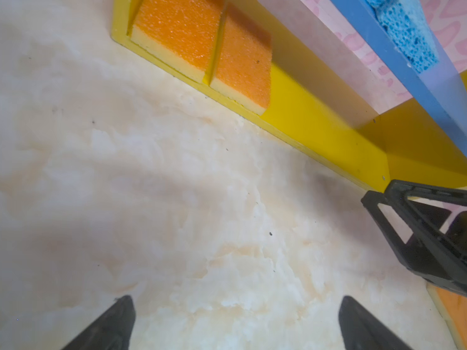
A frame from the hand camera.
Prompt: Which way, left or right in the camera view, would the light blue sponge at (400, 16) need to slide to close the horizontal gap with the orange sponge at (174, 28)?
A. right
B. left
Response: B

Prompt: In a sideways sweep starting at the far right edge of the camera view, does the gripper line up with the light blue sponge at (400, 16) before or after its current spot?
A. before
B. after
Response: A

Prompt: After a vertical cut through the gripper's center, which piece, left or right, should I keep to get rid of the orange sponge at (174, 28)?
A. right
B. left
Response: A

